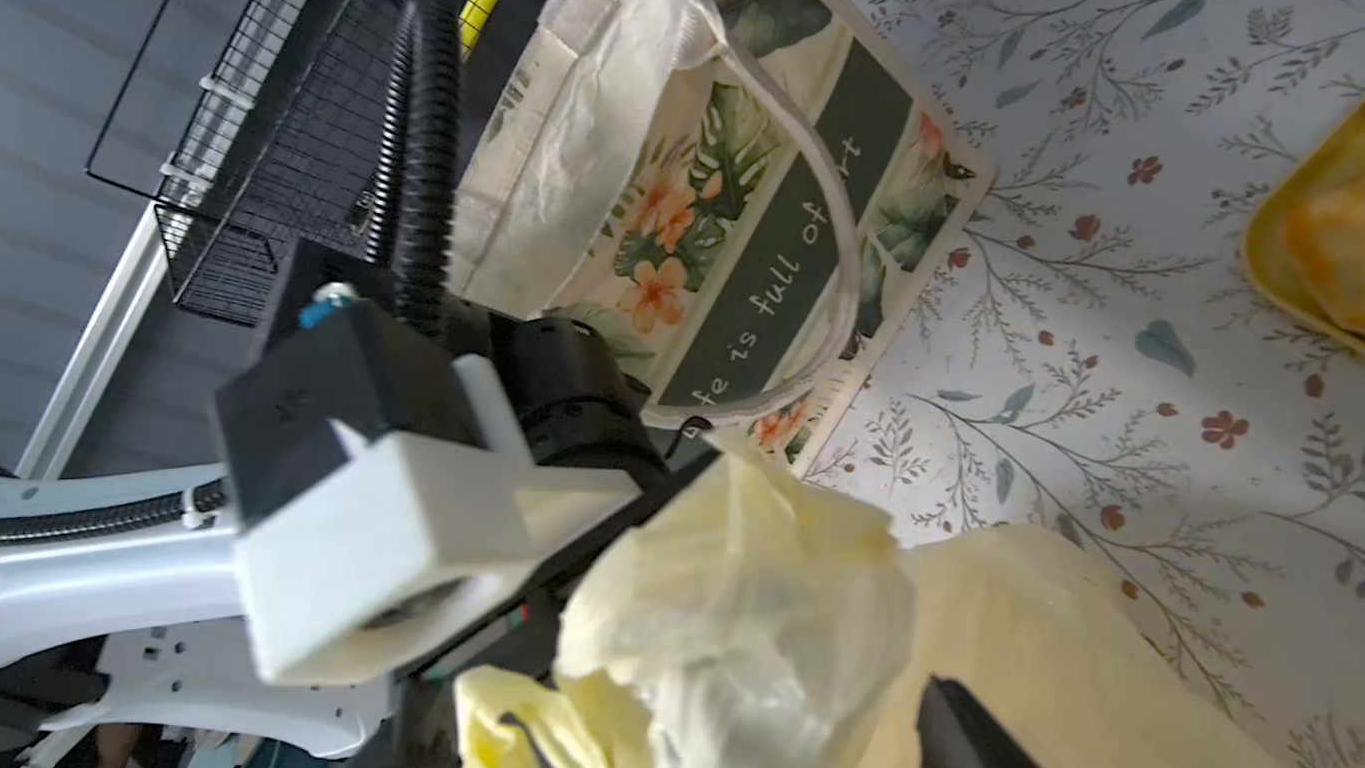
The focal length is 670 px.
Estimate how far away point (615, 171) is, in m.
0.305
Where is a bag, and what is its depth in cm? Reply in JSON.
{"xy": [717, 184], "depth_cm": 35.2}
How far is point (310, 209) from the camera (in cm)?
60.1
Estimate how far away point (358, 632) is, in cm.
9.3
